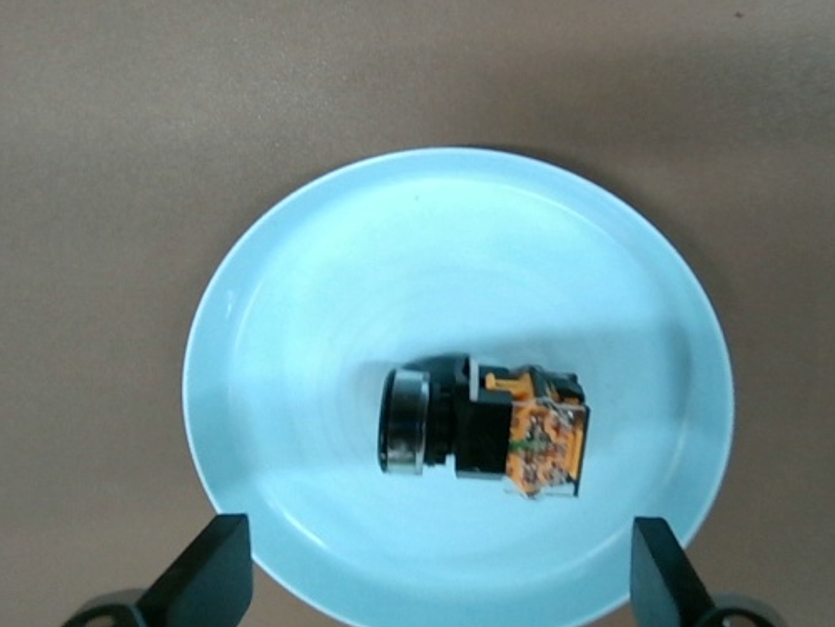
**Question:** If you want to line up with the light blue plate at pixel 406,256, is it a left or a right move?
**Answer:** Left

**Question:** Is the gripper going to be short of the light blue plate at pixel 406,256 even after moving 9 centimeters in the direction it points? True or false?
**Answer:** False

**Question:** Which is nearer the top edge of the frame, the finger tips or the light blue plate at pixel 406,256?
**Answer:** The light blue plate at pixel 406,256

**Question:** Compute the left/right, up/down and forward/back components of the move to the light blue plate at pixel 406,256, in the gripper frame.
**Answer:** 1.5 centimeters left / 7.4 centimeters up / 5.8 centimeters forward

